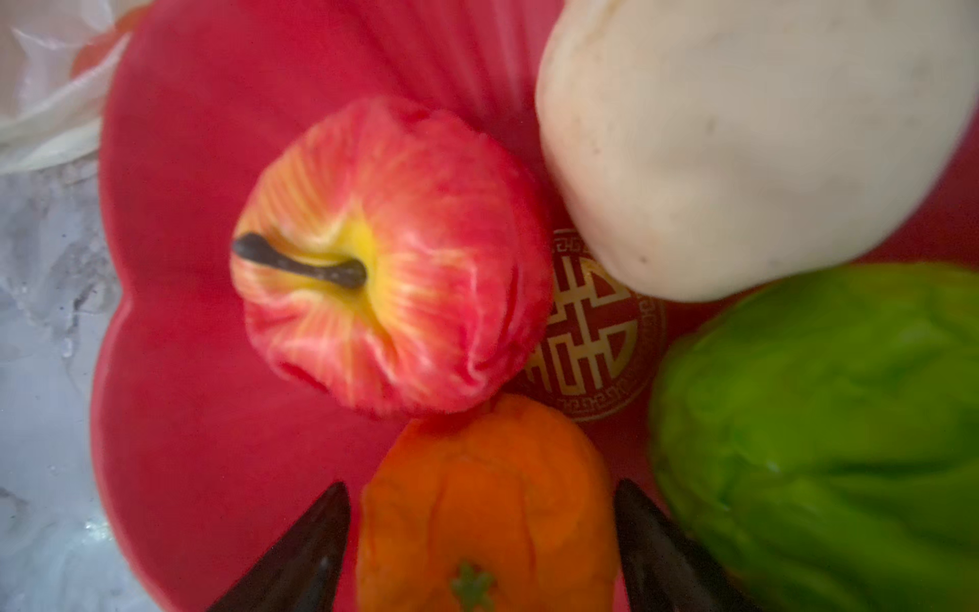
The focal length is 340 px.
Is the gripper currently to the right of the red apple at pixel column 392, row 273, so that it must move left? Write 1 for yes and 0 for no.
1
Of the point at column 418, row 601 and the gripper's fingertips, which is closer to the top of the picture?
the gripper's fingertips
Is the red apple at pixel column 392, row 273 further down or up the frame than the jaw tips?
up
